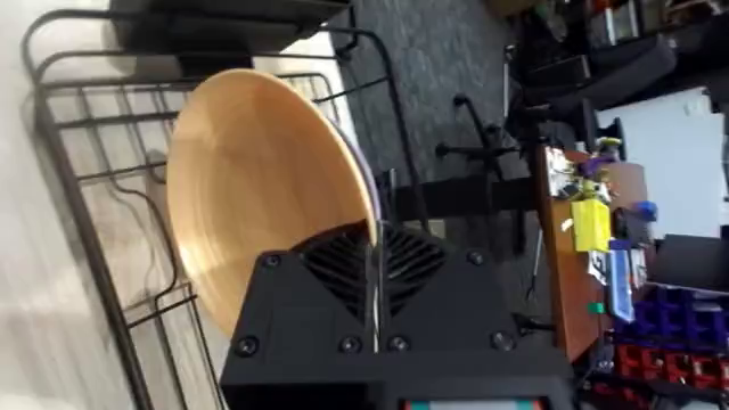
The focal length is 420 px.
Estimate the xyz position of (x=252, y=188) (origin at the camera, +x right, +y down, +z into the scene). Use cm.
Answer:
(-6.8, -0.6, 24.1)

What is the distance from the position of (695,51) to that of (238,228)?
345.7 cm

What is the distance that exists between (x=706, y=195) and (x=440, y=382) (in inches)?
132.74

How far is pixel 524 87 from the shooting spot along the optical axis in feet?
10.490

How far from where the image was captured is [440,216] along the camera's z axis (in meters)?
1.686

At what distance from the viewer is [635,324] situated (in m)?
3.304

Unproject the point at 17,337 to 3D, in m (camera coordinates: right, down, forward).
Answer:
(-0.225, 0.089, 0.266)

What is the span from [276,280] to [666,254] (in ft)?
8.158

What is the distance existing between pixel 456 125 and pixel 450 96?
0.604 feet

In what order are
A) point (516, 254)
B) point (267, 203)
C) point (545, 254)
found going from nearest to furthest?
point (267, 203), point (516, 254), point (545, 254)

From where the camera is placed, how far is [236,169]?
24.3cm

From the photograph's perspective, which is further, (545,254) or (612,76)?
(545,254)

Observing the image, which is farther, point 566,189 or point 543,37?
point 543,37

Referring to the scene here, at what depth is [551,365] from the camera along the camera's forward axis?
0.326 feet

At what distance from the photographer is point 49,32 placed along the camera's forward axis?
29.5 cm

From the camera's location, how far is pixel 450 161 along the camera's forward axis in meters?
2.460

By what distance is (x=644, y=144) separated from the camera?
2.889 metres

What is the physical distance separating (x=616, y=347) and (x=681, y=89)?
205.8cm

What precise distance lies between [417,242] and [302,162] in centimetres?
8.3

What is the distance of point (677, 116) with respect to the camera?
2.772m

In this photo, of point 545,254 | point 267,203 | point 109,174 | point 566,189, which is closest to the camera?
point 267,203

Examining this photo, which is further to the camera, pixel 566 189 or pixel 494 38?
pixel 494 38

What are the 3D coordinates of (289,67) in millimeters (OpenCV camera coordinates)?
(-86, -141, 447)
